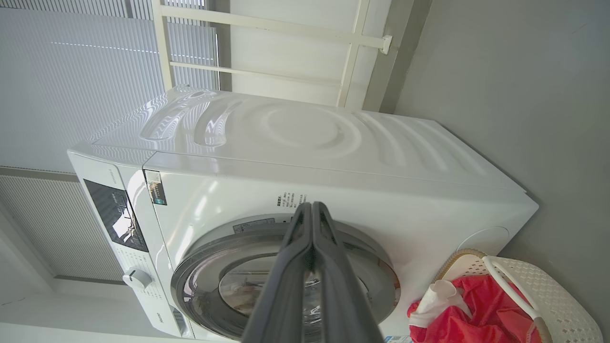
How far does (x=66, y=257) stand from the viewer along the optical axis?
1681mm

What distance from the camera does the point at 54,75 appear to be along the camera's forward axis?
43.69 inches

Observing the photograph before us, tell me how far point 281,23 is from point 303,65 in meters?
0.212

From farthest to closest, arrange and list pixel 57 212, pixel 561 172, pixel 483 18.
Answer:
pixel 57 212 > pixel 483 18 > pixel 561 172

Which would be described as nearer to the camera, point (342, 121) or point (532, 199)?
point (532, 199)

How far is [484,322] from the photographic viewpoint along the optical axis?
0.406 meters

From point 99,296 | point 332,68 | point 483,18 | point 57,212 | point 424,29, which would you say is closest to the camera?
point 483,18

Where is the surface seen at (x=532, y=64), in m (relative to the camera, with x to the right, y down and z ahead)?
(0.475, -0.223, 0.462)

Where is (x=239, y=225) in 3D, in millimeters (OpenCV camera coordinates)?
(-110, 92, 393)

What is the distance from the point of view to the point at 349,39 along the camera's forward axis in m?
1.067

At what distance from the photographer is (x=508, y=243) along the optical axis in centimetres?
47.2

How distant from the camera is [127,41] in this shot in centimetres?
105.9

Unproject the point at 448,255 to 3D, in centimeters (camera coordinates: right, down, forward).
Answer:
(29.0, 17.0, 46.6)

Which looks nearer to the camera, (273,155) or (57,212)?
(273,155)

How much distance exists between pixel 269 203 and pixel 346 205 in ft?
0.429

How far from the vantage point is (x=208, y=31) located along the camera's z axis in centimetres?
108.0

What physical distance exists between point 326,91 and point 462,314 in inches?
43.04

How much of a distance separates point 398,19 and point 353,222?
1014 millimetres

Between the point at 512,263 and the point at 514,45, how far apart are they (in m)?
0.480

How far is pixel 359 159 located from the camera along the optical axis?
1.474ft

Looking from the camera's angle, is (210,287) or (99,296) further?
(99,296)

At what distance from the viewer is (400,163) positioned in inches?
18.01

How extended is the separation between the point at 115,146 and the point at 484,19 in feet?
3.001
